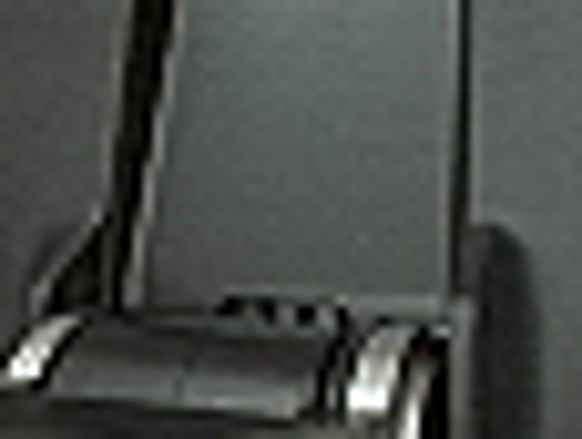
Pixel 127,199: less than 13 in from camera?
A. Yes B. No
B.
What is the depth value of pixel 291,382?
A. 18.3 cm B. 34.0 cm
B.
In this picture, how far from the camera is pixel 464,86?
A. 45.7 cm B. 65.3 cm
A.
